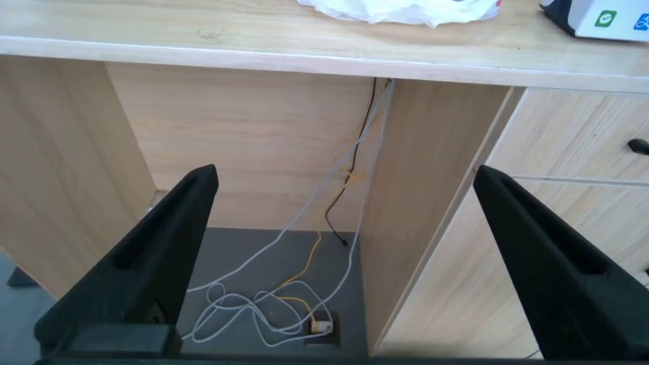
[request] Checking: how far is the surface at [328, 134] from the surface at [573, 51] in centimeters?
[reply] Best guess: 70.4 centimetres.
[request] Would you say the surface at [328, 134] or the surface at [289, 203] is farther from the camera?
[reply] Probably the surface at [289, 203].
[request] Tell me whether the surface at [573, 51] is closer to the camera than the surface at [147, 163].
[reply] Yes
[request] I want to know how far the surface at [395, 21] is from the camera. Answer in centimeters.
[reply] About 38.6 centimetres from the camera.
